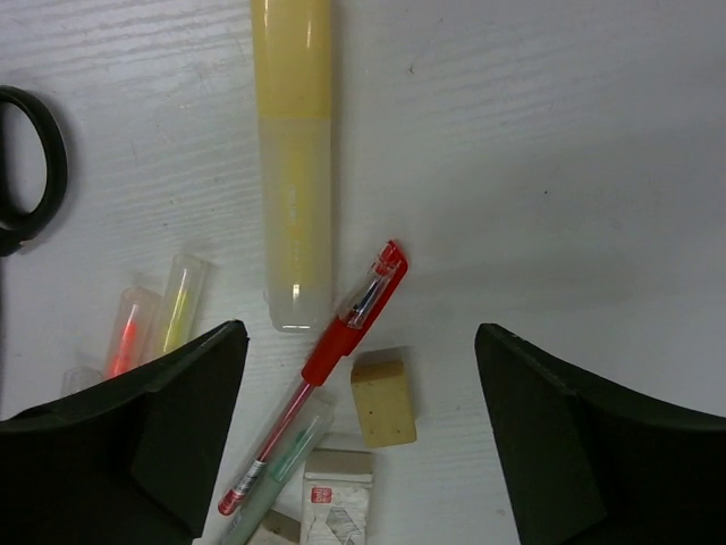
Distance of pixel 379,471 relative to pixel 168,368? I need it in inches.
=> 5.1 inches
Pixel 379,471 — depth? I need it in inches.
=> 7.9 inches
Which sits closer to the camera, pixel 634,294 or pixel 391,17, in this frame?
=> Pixel 391,17
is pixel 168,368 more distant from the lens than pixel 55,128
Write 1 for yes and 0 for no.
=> 0
